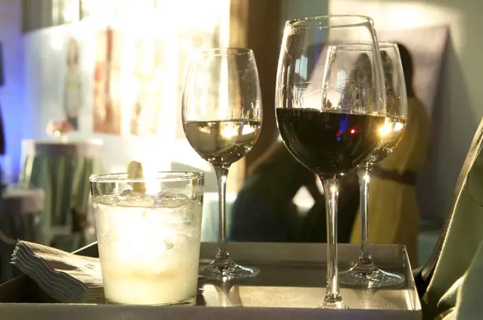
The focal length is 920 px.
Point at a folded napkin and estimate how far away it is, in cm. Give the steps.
Position in the image: (60, 272)
Opposite edges: (13, 251), (103, 292)
Apparent size = √((103 - 13)² + (292 - 251)²) = 99 px
Real size ≈ 7.7 cm
Distance = focal length · real size / apparent size = 920 · 7.7 / 99 = 71.6 cm
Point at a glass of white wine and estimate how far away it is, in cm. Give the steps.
Position in the image: (370, 164)
Opposite edges: (368, 287), (391, 42)
Apparent size = √((391 - 368)² + (287 - 42)²) = 246 px
Real size ≈ 22.5 cm
Distance = focal length · real size / apparent size = 920 · 22.5 / 246 = 84.1 cm
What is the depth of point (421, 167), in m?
1.004
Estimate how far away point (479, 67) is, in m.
0.979
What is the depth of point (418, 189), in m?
1.007
